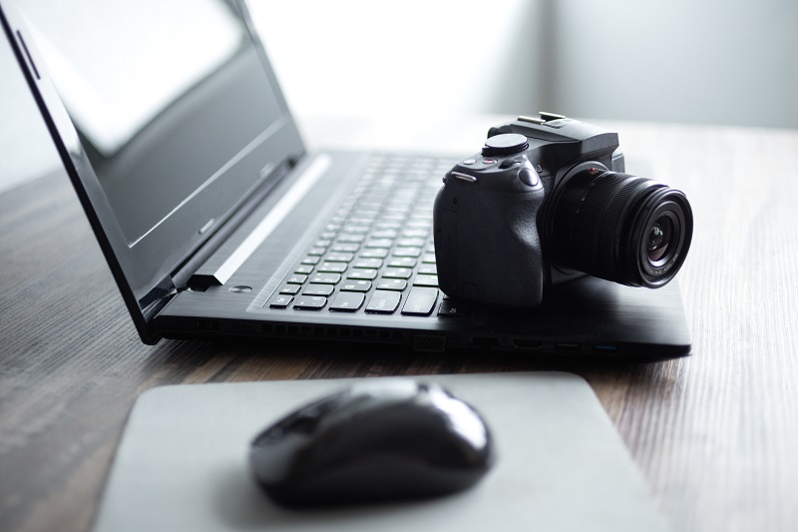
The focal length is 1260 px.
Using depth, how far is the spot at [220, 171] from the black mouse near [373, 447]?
Roughly 13.3 inches in a straight line.

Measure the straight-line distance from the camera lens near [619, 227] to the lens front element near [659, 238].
roughly 1.4 inches

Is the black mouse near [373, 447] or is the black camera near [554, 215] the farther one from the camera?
I'd go with the black camera.

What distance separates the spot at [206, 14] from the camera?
About 34.6 inches.

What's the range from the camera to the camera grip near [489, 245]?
That's 26.4 inches.

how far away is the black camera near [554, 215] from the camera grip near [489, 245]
The distance is about 1.9 inches.

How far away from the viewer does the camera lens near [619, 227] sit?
The camera is 26.1 inches from the camera lens near [619, 227].

